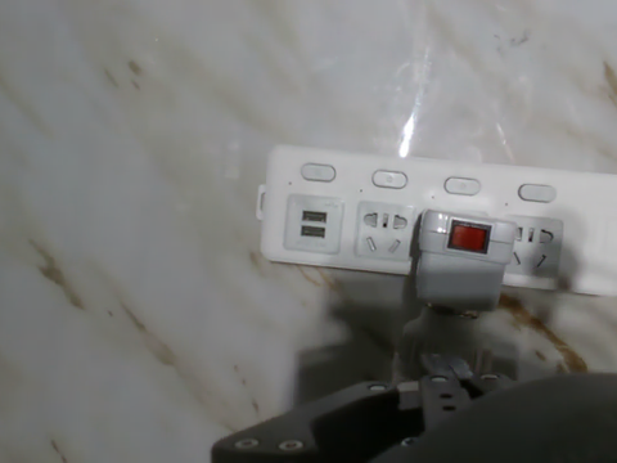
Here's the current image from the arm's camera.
- How far does the camera sit from the bulb holder at (467, 261)? Roughly is fine.
- 27cm
- Can you tell how far the socket at (348, 225) is from the camera? Roughly is fine.
- 33cm
- Could you estimate how far the spot at (102, 277) is from the camera? Roughly is fine.
- 38cm
- Estimate the distance from the camera to the spot at (400, 28). Roughly is fine.
- 36cm
- So how far away from us is the spot at (606, 71) in this picture? Roughly is fine.
- 35cm
- Estimate the distance from the camera to the spot at (278, 265). Roughly is fine.
- 37cm
- How far is the spot at (89, 147) from where the picture was taken? Roughly is fine.
- 38cm
